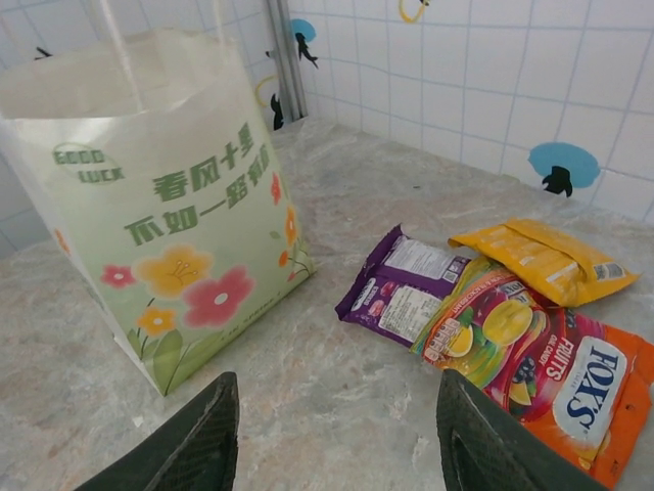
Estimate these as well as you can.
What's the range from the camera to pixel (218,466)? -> 8.2 cm or so.
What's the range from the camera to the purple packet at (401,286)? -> 39.3 cm or so.
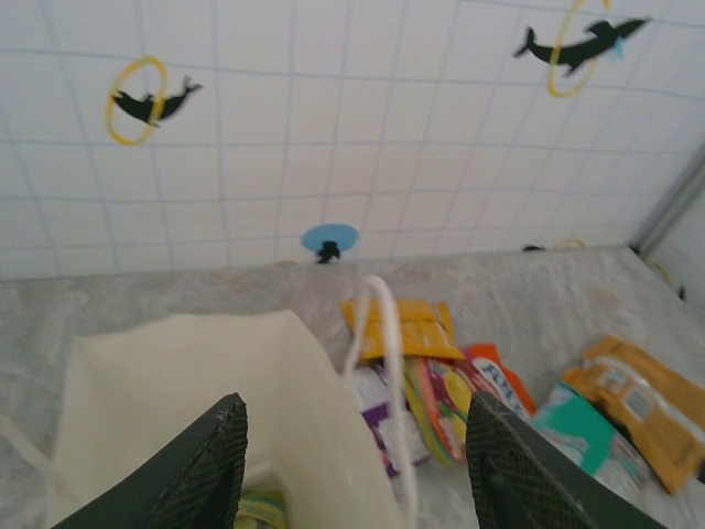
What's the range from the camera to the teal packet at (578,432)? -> 47.6 cm or so.
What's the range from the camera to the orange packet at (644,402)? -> 50.8 cm or so.
